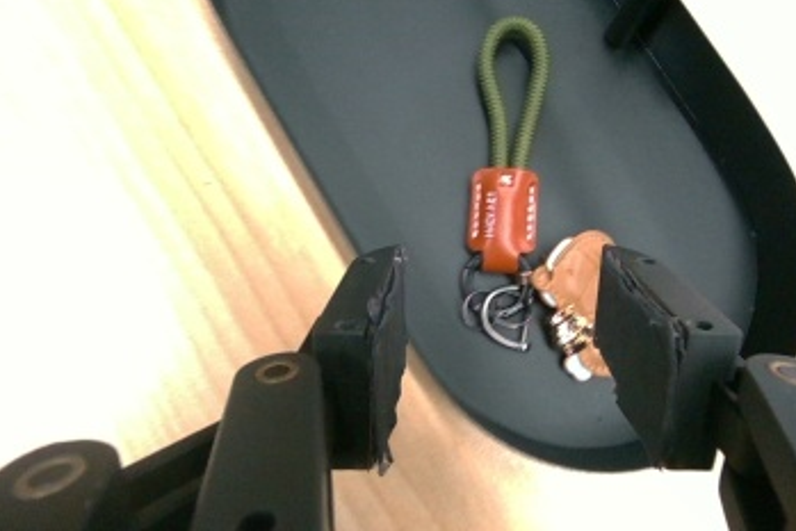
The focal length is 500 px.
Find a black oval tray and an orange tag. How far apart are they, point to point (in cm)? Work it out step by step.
Black oval tray: at (660, 165), depth: about 20.9 cm
Orange tag: at (502, 217), depth: about 18.8 cm
Gap across the image: about 7.2 cm
Depth gap = 20.9 - 18.8 = 2.1 cm
Straight-line distance = sqrt(gap across the image^2 + depth gap^2) = sqrt(7.2^2 + 2.1^2) = 7.5 cm
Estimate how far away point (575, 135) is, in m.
0.208
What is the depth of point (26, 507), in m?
0.048
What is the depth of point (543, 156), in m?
0.206
